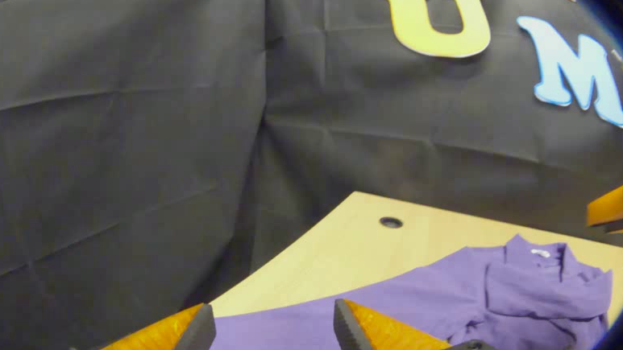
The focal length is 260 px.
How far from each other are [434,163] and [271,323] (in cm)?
65.2

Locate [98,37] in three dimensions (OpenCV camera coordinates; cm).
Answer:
(-51.7, -42.3, 39.4)

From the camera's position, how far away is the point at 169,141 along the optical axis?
2.211 feet

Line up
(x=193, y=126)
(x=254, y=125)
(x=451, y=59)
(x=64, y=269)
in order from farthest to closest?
1. (x=254, y=125)
2. (x=193, y=126)
3. (x=451, y=59)
4. (x=64, y=269)

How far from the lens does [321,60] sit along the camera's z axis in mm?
834

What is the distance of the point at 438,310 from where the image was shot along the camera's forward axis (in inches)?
9.98

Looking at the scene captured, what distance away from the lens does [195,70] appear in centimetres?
70.5

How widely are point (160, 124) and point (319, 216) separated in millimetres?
665

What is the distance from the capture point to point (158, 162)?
65.1 cm

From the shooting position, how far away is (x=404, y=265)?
364 mm

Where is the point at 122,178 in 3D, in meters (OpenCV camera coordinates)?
(-0.499, 0.002, 0.552)

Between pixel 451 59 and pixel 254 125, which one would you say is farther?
pixel 254 125

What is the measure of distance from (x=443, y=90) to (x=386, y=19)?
0.32 meters

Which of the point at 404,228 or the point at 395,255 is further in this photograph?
the point at 404,228

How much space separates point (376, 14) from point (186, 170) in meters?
0.86

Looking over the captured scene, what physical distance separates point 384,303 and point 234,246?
0.86 meters

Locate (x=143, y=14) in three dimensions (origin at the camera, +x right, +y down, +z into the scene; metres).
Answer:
(-0.456, -0.552, 0.485)

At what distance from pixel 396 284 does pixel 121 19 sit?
3.005 feet

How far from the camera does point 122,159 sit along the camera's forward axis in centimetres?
55.0

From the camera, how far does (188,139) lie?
735 mm

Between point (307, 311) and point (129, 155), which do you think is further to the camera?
point (129, 155)

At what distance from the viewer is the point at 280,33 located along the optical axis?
2.911 ft

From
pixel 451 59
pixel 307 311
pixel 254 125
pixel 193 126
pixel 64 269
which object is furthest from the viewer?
pixel 254 125
